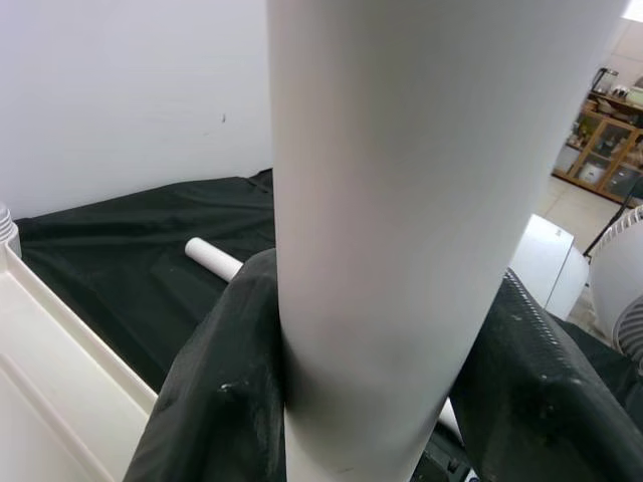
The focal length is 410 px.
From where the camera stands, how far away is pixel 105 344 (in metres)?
0.325

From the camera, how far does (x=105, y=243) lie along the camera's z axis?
45.0cm

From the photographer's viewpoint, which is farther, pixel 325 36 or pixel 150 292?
pixel 150 292

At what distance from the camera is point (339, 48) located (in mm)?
48

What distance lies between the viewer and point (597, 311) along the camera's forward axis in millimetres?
633

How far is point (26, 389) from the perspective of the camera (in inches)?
11.46

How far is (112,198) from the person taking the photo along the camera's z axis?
47.7 cm

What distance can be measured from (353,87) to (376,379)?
0.041 metres

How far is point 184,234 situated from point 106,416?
10.03 inches

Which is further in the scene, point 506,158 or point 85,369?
point 85,369

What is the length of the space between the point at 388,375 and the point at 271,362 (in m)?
0.018

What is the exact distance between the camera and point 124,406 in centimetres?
29.4

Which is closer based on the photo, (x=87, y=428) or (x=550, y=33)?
(x=550, y=33)

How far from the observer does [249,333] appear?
0.061 metres

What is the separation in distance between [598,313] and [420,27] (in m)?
0.724

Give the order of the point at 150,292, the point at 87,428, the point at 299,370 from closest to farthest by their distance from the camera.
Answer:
the point at 299,370, the point at 87,428, the point at 150,292

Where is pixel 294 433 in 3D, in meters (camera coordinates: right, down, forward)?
(-0.007, 0.036, 0.077)

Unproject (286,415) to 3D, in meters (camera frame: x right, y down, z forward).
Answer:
(-0.008, 0.033, 0.076)

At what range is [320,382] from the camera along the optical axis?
0.063 meters

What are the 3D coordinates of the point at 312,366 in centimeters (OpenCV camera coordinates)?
(-0.3, 1.9, 6.3)

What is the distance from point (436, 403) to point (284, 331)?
0.029 meters

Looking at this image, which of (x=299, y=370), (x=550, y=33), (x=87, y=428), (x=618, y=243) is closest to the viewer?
(x=550, y=33)

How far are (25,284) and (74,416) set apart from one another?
0.134 meters
